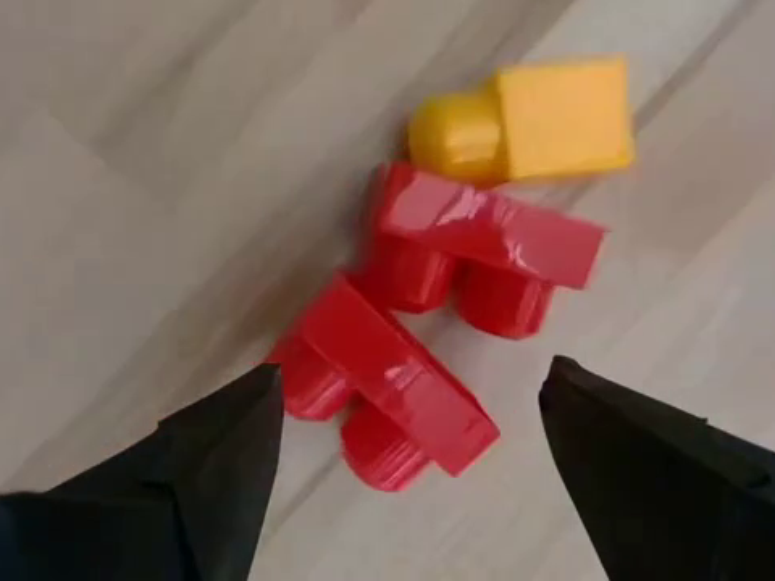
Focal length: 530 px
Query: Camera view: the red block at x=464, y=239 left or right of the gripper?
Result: Right
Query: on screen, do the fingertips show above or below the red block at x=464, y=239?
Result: Below
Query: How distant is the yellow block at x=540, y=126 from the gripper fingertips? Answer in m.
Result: 0.082 metres
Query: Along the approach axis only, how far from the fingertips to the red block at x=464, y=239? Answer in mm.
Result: 41 millimetres
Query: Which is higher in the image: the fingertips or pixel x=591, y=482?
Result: The fingertips
